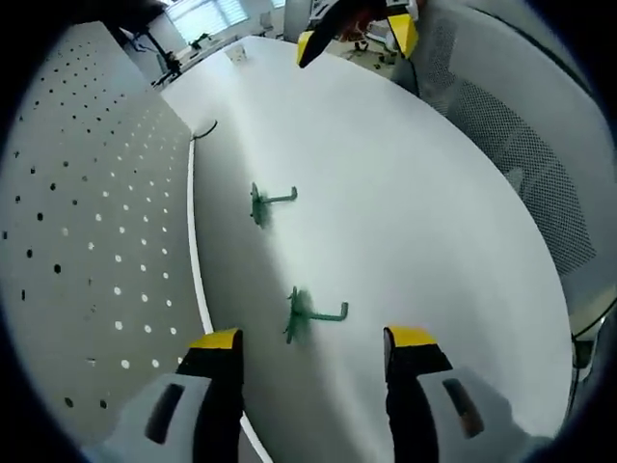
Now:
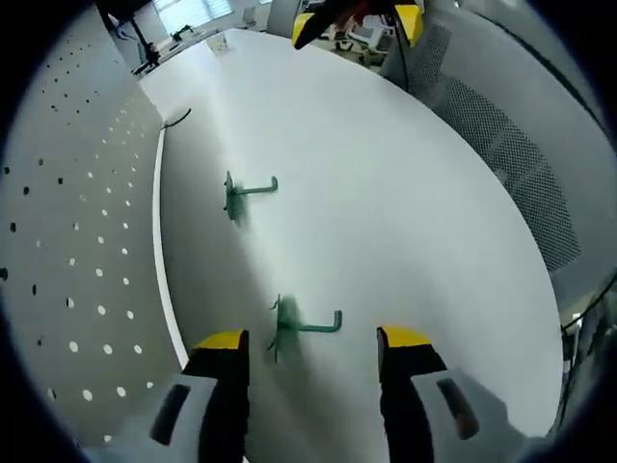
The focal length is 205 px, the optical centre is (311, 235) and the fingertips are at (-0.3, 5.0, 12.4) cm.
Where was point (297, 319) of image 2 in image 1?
[310, 308]
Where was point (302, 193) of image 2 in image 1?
[320, 199]
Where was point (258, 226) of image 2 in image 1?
[280, 229]
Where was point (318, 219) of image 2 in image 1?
[332, 223]
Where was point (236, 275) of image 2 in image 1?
[260, 271]
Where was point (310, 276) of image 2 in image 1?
[323, 272]
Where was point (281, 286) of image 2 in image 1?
[298, 280]
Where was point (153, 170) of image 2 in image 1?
[186, 181]
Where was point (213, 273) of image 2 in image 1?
[241, 269]
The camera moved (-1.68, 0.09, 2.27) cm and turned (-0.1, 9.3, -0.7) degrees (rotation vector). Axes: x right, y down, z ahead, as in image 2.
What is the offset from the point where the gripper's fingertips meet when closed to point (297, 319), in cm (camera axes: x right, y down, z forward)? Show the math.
Match in image 1: (310, 308)
Lens distortion: small
With the camera's turn undone = (310, 308) rotated by (0.1, -9.3, 0.7) degrees = (276, 308)
Shift in x = 276 - 297 = -21 px
Pixels from centre = 276 - 311 = -35 px
Depth = (focal length × move right - pixels from centre × move ahead) / shift = (205 × (-1.68) - (-35) × 2.27) / (-21) = (-344.4 - (-79.45)) / (-21) = -264.95 / (-21) = 12.6 cm
Right of the camera ≈ -0.9 cm
Down from the camera ≈ 5.5 cm
From the fingertips = (right, down, depth) - fingertips = (-0.9, 5.5, 12.6) - (-0.3, 5.0, 12.4) = (-0.6, 0.5, 0.2) cm
Between the fingers? yes
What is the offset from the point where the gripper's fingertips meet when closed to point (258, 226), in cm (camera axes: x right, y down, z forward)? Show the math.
Match in image 1: (280, 229)
Lens distortion: small
With the camera's turn undone = (280, 229) rotated by (0.1, -9.3, 0.7) degrees = (245, 228)
Shift in x = 245 - 258 = -13 px
Pixels from centre = 245 - 311 = -66 px
Depth = (focal length × move right - pixels from centre × move ahead) / shift = (205 × (-1.68) - (-66) × 2.27) / (-13) = (-344.4 - (-149.82)) / (-13) = -194.58 / (-13) = 15.0 cm
Right of the camera = (x - centre x) × depth / focal length = (258 - 311) × 15.0 / 205 = -3.9 cm
Down from the camera = (y - centre y) × depth / focal length = (226 - 235) × 15.0 / 205 = -0.7 cm
From the fingertips = (right, down, depth) - fingertips = (-3.9, -0.7, 15.0) - (-0.3, 5.0, 12.4) = (-3.6, -5.7, 2.6) cm
Between the fingers? no
